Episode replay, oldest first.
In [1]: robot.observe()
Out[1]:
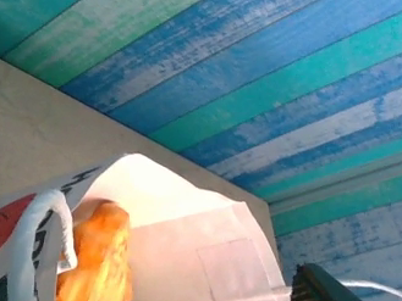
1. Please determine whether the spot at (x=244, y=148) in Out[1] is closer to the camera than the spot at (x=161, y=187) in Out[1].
No.
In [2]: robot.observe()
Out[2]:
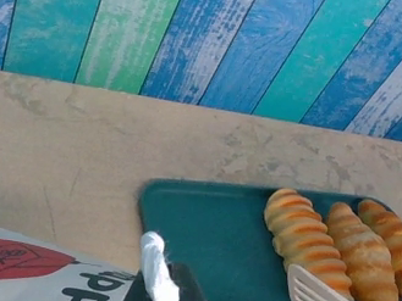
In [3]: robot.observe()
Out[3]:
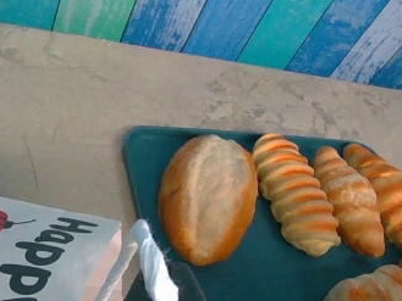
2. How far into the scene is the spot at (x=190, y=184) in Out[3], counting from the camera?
Depth: 44.0 cm.
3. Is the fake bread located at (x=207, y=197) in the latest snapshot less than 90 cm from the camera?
Yes.
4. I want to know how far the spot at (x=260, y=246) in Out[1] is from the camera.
It's 31.4 cm away.
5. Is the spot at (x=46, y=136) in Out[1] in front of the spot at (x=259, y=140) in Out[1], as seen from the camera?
Yes.
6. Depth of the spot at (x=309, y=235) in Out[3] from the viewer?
Looks like 49.3 cm.
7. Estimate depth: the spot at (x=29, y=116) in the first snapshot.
It's 53.4 cm away.
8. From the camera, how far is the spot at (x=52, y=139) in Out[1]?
Around 55.4 cm.
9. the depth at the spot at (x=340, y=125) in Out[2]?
About 83.6 cm.
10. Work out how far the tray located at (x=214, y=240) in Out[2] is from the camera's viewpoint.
Maybe 52.4 cm.
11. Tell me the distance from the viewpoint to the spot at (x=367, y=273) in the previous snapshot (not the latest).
The camera is 54.2 cm from the spot at (x=367, y=273) in the previous snapshot (not the latest).
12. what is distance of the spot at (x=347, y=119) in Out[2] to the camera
82.9 cm or so.
